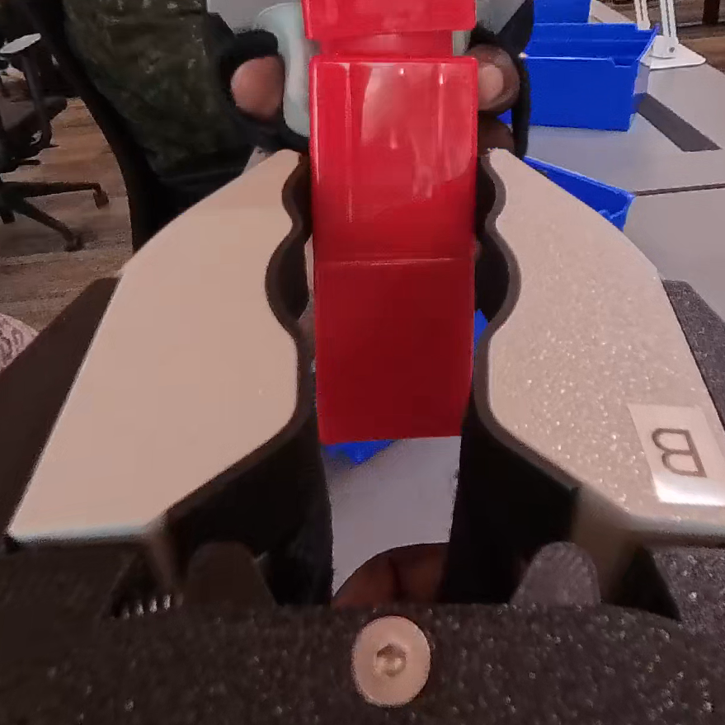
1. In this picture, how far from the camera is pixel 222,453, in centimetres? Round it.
7
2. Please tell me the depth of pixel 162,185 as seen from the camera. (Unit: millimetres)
1161
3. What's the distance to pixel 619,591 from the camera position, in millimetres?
72
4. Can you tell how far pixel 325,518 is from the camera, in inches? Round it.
17
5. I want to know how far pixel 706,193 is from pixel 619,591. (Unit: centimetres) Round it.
74
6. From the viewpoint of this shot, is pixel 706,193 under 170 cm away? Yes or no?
Yes.
